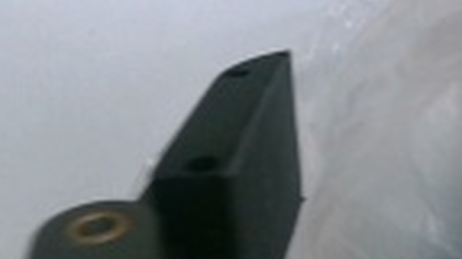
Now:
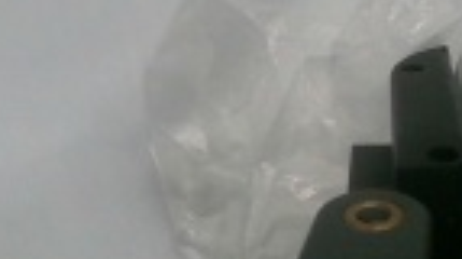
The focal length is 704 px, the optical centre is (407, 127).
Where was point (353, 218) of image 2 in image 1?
on the gripper
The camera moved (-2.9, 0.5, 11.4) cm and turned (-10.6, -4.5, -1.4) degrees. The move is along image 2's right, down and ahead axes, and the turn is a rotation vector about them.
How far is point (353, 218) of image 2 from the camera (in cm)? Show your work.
Same point in image 1: it moves with the camera, so can't triangulate
Estimated depth ≈ 7.6 cm
